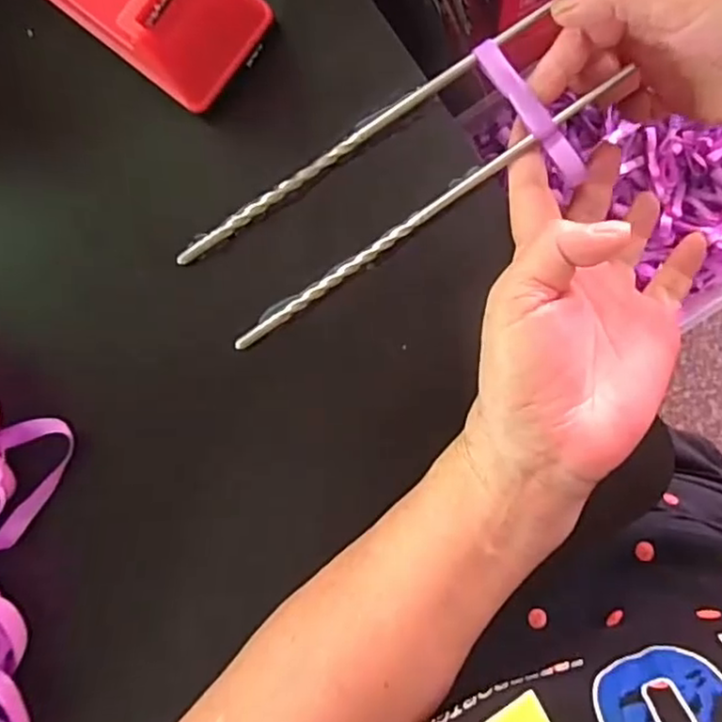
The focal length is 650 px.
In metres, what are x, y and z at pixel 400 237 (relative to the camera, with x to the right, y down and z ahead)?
(0.020, -0.059, 0.302)

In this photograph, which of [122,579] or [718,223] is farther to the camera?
[718,223]

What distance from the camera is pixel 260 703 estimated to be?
0.270 meters

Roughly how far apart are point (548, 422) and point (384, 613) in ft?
0.325

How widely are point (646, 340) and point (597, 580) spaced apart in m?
0.137

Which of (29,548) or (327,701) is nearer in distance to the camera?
(327,701)

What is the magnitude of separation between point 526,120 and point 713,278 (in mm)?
446

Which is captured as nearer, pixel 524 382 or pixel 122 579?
pixel 524 382

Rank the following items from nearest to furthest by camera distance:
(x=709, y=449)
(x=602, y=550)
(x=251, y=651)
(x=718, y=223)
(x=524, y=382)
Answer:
(x=524, y=382)
(x=251, y=651)
(x=602, y=550)
(x=709, y=449)
(x=718, y=223)

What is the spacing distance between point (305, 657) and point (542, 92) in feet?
0.863

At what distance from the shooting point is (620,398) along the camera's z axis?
0.252 m

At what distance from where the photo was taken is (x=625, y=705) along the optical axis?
8.65 inches

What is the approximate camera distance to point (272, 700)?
0.880 feet

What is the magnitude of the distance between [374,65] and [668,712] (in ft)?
0.941

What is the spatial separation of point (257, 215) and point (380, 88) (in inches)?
3.35

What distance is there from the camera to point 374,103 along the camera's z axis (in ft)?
1.019

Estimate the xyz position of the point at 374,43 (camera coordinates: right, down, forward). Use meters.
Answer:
(0.008, -0.152, 0.303)

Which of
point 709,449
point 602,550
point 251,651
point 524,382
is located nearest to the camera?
point 524,382

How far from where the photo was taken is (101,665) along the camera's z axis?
36.2cm

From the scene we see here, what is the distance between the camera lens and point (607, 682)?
0.761 ft

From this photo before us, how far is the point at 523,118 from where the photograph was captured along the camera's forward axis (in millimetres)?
287

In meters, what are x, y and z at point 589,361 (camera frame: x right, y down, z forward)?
(0.092, 0.000, 0.252)

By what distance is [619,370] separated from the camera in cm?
25.5
